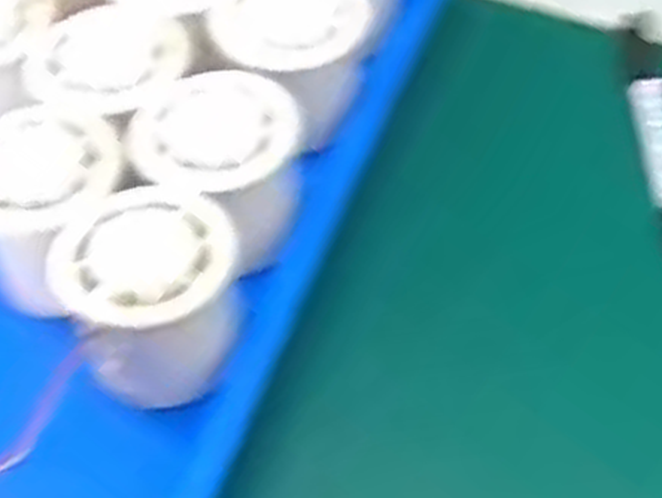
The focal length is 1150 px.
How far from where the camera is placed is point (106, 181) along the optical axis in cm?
39.5

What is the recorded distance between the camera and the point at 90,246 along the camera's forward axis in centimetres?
37.5

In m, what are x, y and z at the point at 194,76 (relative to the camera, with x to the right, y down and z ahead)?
(-0.050, -0.063, 0.425)

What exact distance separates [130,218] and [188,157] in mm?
32

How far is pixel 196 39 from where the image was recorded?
1.444 ft

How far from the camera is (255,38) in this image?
44.2 centimetres

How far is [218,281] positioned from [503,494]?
0.619ft

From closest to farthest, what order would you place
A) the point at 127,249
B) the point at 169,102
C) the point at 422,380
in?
the point at 127,249, the point at 169,102, the point at 422,380

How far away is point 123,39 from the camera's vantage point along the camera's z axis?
0.435 m

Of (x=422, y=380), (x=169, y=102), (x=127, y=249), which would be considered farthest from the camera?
(x=422, y=380)

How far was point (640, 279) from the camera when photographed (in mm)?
485

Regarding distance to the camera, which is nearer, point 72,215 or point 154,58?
point 72,215

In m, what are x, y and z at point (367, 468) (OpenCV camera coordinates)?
(0.015, 0.089, 0.461)

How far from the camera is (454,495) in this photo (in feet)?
1.580

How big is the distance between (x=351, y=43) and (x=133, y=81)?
8.7 centimetres

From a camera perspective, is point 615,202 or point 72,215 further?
point 615,202

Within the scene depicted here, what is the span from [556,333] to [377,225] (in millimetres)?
107

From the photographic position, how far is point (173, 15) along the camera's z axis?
1.466 feet

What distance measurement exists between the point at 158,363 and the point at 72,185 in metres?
0.066

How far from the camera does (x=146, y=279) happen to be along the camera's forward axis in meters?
0.364

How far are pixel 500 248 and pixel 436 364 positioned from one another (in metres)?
0.054

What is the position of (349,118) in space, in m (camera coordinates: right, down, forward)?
(0.008, -0.052, 0.459)

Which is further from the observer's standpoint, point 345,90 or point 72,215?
point 345,90
